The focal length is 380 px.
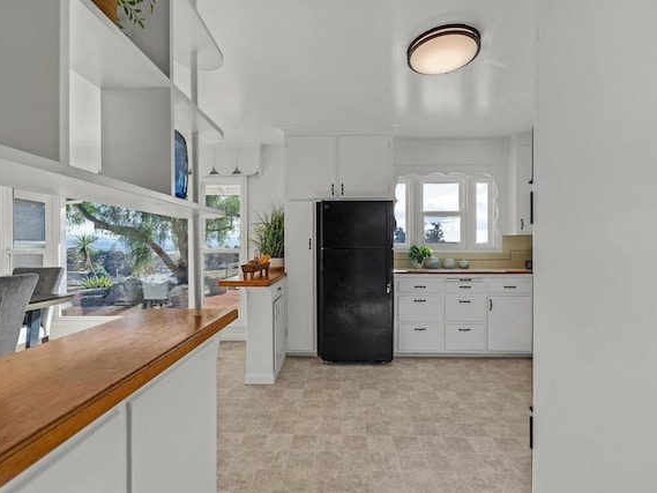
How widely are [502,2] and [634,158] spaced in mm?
1784

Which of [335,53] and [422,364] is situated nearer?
[335,53]

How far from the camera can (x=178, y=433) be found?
1089 mm

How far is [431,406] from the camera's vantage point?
290 centimetres

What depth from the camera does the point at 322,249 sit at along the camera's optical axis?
3853mm

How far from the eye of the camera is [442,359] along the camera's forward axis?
413 cm

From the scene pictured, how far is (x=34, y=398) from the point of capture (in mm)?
599

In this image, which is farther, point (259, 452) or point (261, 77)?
point (261, 77)

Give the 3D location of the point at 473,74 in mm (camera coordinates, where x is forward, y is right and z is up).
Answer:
(2822, 1080, 1277)

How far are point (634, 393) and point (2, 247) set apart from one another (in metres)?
5.04

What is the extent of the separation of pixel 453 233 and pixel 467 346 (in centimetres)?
137

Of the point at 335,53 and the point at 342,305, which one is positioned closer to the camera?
the point at 335,53

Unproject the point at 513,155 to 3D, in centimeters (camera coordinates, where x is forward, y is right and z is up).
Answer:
(442, 215, 106)

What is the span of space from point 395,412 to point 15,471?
268 centimetres

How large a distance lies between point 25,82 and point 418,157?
14.6 ft

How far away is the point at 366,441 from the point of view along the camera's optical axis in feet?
7.82

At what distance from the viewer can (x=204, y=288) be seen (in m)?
4.87

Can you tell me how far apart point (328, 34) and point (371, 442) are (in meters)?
2.50

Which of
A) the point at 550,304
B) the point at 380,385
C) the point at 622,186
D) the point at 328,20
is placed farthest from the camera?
the point at 380,385

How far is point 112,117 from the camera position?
1.10 meters

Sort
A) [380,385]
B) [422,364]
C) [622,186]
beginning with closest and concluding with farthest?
1. [622,186]
2. [380,385]
3. [422,364]

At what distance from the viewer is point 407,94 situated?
318cm

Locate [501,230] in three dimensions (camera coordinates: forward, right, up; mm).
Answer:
(4604, 2097, 195)
